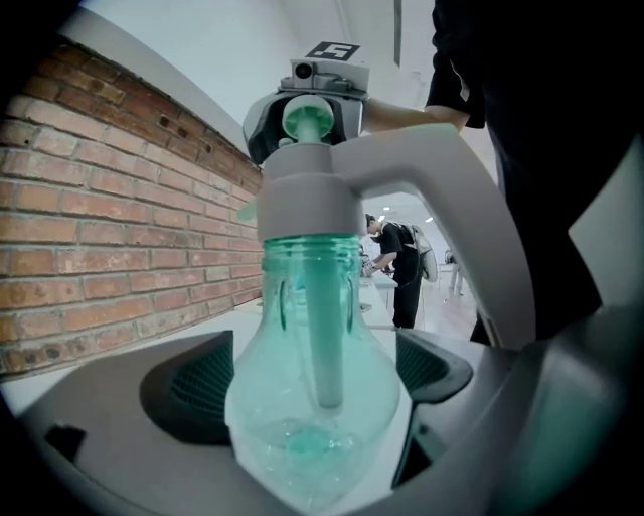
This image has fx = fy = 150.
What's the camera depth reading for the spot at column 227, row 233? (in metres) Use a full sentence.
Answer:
Relative to the camera, the spot at column 227, row 233 sits at a depth of 0.557 metres.
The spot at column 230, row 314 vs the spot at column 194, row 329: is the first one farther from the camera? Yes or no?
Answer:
yes
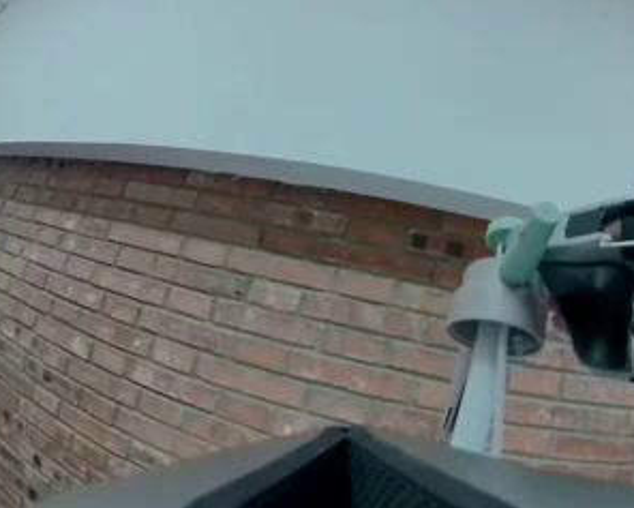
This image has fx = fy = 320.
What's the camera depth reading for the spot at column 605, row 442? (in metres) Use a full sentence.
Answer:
Relative to the camera, the spot at column 605, row 442 sits at a depth of 0.446 metres.
